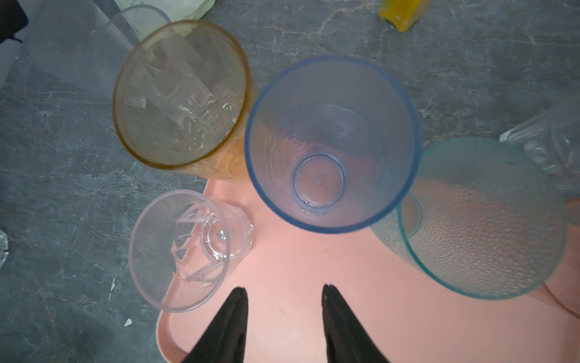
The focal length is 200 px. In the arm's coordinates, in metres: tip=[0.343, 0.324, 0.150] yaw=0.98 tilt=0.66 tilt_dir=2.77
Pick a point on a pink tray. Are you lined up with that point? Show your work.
Pink tray: at (423, 324)
Where the gripper would land if lowered vertically: (302, 250)
Offset right in the picture ≈ 0.118 m
Offset up in the picture ≈ -0.065 m
Picture right, in the arm's axes = (cos(yaw), sin(yaw)) = (cos(0.98), sin(0.98)) = (0.557, 0.830)
Picture up, in the arm's axes = (-sin(yaw), cos(yaw)) = (-0.830, 0.557)
Move = offset right × picture right + offset up × picture up = 0.118 × (0.557, 0.830) + (-0.065) × (-0.830, 0.557) = (0.120, 0.062) m
Target = tip + move = (0.343, 0.324) + (0.120, 0.062) = (0.463, 0.386) m
Length of the move = √(0.120² + 0.062²) = 0.135 m
Lined up (within 0.02 m)? 0.135 ≥ 0.02, so no
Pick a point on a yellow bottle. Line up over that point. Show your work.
Yellow bottle: at (401, 13)
Where the gripper would land if lowered vertically: (302, 250)
Offset right in the picture ≈ 0.118 m
Offset up in the picture ≈ 0.242 m
Picture right, in the arm's axes = (cos(yaw), sin(yaw)) = (cos(0.98), sin(0.98)) = (0.557, 0.830)
Picture up, in the arm's axes = (-sin(yaw), cos(yaw)) = (-0.830, 0.557)
Move = offset right × picture right + offset up × picture up = 0.118 × (0.557, 0.830) + 0.242 × (-0.830, 0.557) = (-0.135, 0.233) m
Target = tip + move = (0.343, 0.324) + (-0.135, 0.233) = (0.208, 0.557) m
Length of the move = √((-0.135)² + 0.233²) = 0.269 m
Lined up before the move (within 0.02 m)? 0.269 ≥ 0.02, so no
